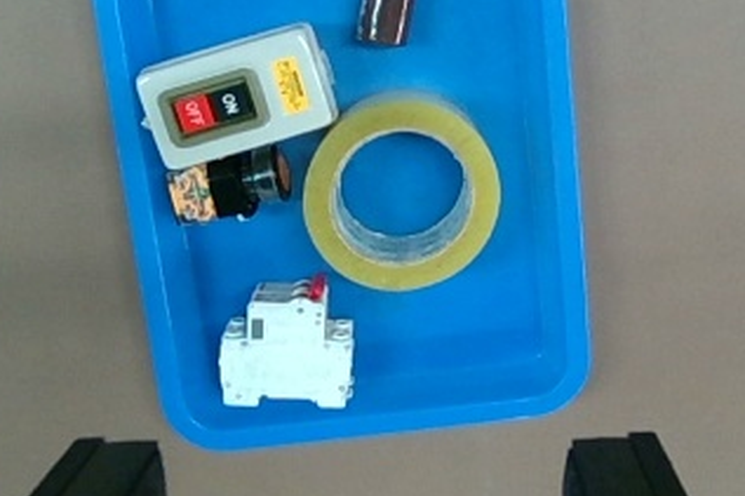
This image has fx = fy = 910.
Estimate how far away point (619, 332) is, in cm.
58.7
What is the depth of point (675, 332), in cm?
58.9
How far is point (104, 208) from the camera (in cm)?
55.7
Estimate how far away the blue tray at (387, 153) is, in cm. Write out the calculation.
Real span: about 26.1 cm
Edge pixels: (122, 180), (574, 135)
Span in pixels = sqrt((574 - 122)^2 + (180 - 135)^2) = 454 px
Depth = focal length * real span / span in pixels = 910 * 26.1 / 454 = 52.3 cm
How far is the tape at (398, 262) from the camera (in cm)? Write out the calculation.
Real span: about 11.4 cm
Edge pixels: (401, 92), (401, 290)
Span in pixels = 290 - 92 = 198 px
Depth = focal length * real span / span in pixels = 910 * 11.4 / 198 = 52.4 cm
